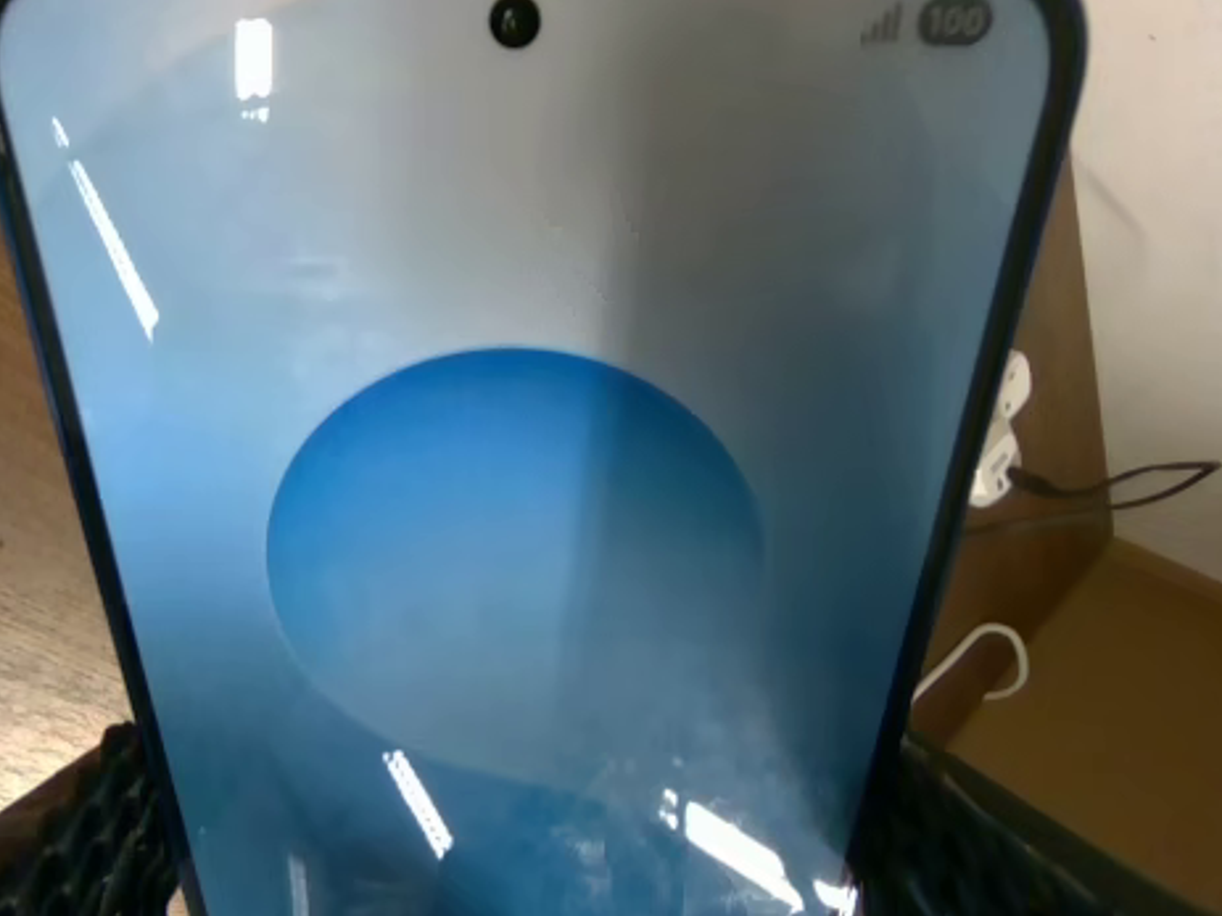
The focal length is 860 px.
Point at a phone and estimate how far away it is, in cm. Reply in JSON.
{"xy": [526, 278], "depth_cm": 6.7}
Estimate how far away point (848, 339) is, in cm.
6.7
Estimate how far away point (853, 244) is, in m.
0.064
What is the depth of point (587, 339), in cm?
6.9
